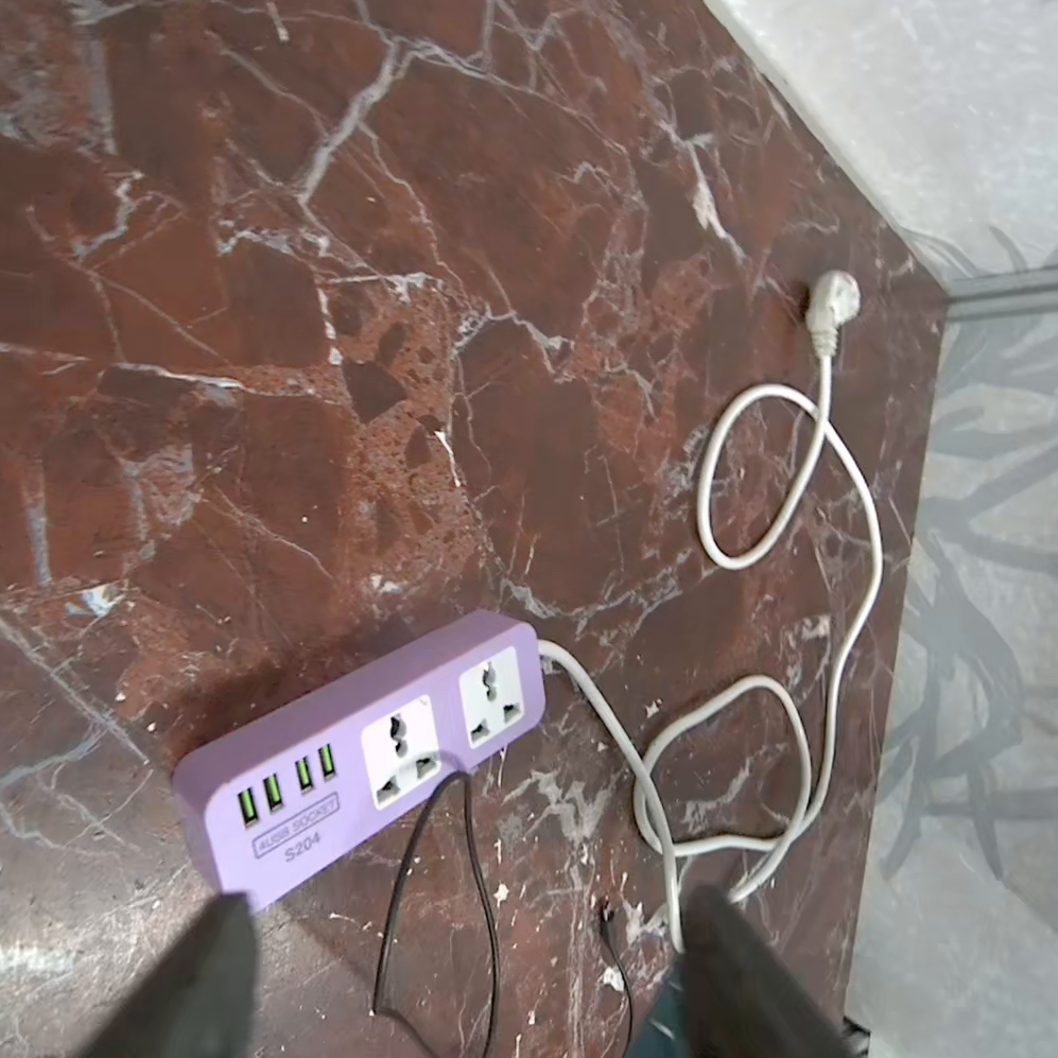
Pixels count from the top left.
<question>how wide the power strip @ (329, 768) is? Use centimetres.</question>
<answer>5.8 centimetres wide.</answer>
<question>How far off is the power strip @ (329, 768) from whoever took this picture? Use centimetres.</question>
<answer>It's roughly 26.6 centimetres from the lens.</answer>
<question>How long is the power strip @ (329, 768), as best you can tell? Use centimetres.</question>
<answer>close to 16.0 centimetres</answer>
